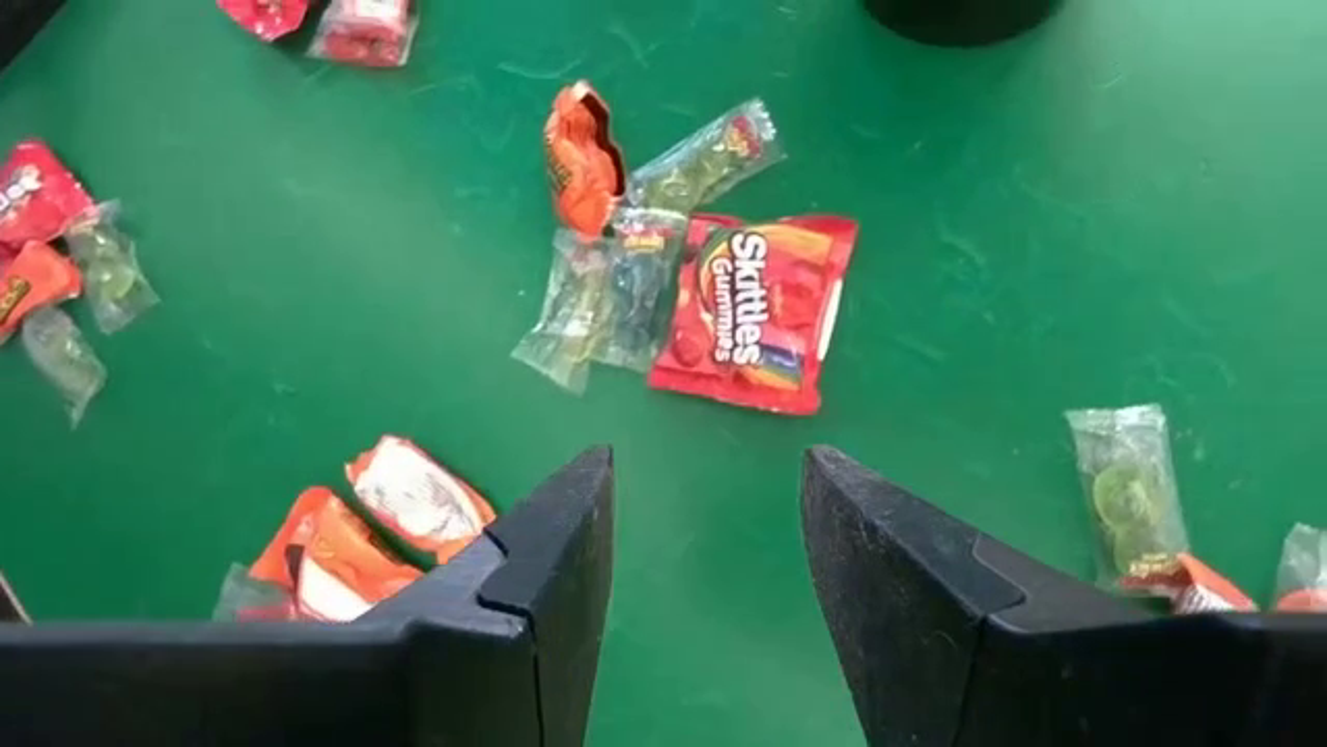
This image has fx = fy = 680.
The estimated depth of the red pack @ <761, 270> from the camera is 30 cm.
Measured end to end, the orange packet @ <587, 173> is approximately 8 cm.
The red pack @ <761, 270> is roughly 7 cm across.
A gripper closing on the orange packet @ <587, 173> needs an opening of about 4 cm.
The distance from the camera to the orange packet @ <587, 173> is 32 cm.
